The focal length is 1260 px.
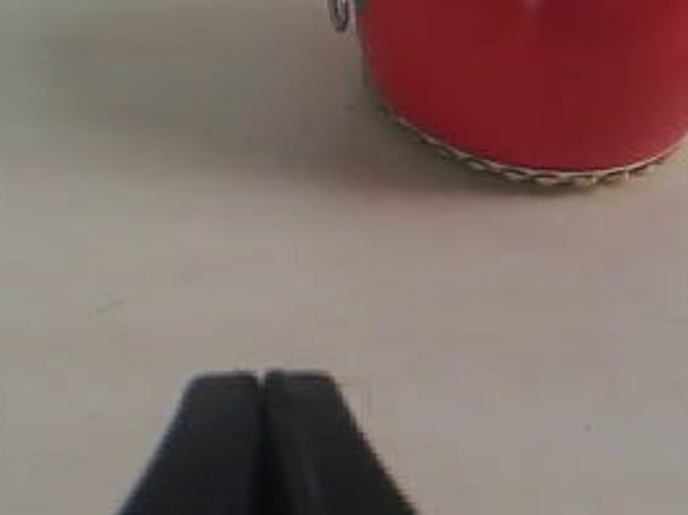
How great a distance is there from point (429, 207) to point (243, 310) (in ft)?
0.270

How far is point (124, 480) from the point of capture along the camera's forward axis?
1.080 feet

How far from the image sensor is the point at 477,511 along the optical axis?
0.337 metres

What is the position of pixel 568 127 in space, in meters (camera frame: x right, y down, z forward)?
(0.072, -0.042, 0.415)

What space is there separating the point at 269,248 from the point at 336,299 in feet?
0.097

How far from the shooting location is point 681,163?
467 millimetres

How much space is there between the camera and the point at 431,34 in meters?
0.409

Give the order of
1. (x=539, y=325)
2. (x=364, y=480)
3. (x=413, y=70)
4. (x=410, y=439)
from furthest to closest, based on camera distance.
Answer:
1. (x=413, y=70)
2. (x=539, y=325)
3. (x=410, y=439)
4. (x=364, y=480)

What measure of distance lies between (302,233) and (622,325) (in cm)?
10.2

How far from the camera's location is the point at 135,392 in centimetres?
35.2

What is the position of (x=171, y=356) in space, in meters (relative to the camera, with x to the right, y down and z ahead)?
(-0.049, 0.028, 0.363)

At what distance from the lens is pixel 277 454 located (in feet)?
0.327

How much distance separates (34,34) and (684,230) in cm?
25.1

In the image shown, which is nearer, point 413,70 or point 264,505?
point 264,505

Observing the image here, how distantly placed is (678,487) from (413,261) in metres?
0.104

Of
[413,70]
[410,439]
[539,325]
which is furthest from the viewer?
[413,70]

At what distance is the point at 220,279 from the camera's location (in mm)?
390

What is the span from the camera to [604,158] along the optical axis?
42.9 cm

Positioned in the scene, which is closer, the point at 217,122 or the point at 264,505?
the point at 264,505

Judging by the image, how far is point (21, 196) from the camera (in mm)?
408

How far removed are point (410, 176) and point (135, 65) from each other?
0.117m

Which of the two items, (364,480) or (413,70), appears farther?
(413,70)

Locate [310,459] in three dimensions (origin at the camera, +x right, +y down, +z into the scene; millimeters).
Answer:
(-3, 15, 99)
